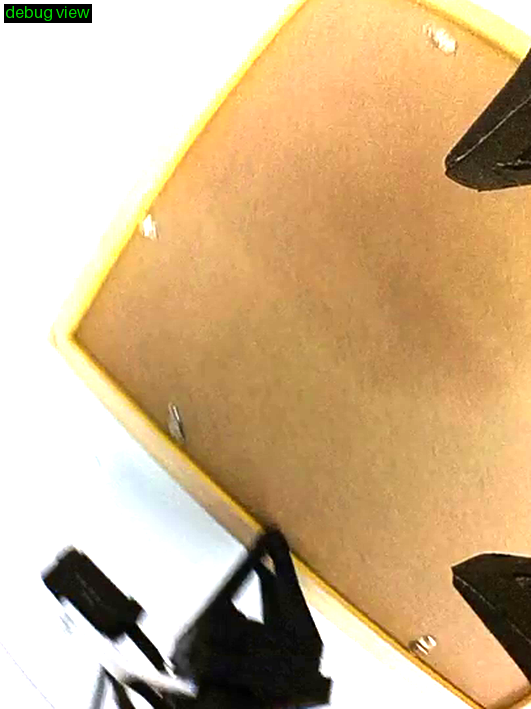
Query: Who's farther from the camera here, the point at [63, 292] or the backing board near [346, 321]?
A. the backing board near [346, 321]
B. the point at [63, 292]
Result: B.
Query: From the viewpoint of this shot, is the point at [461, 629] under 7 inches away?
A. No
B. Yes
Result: A.
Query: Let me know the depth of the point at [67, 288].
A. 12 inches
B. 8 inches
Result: A.
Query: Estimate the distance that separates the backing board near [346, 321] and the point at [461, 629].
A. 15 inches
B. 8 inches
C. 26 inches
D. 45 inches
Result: B.
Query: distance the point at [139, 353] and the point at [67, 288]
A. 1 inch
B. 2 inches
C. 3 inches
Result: C.
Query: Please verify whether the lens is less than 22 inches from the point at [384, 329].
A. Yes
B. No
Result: A.
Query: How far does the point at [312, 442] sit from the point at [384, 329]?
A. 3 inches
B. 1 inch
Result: A.
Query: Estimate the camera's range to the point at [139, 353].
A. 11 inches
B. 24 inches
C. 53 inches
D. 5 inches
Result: A.
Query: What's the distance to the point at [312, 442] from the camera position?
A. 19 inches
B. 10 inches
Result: B.
